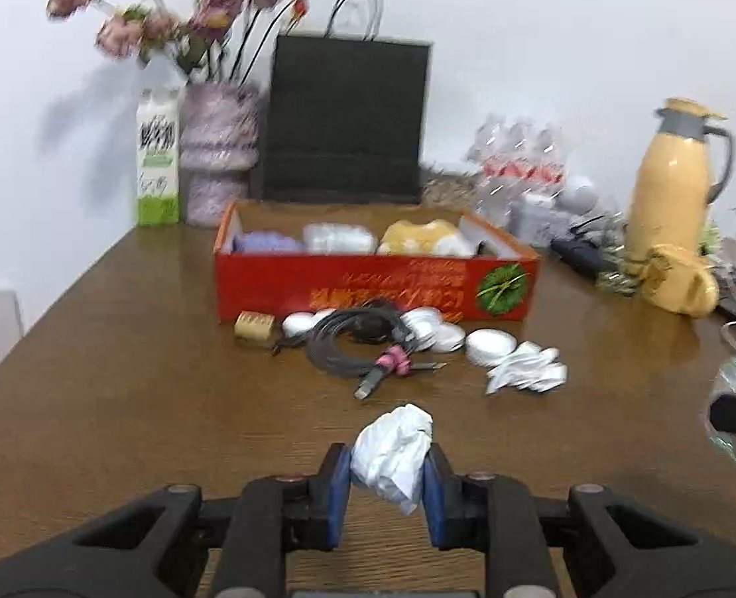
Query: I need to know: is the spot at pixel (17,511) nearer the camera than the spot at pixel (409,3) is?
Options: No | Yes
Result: Yes
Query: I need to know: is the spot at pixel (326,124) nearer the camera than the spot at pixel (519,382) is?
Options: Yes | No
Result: No
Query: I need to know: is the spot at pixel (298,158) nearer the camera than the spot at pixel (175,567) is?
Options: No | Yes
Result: No
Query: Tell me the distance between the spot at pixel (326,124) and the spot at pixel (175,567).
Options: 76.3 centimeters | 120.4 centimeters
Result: 76.3 centimeters
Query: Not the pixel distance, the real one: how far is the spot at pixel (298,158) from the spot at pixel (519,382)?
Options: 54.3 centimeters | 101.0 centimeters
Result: 54.3 centimeters
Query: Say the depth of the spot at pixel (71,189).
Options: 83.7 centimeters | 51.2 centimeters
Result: 83.7 centimeters
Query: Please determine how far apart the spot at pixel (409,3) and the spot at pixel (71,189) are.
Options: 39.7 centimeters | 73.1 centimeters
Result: 73.1 centimeters
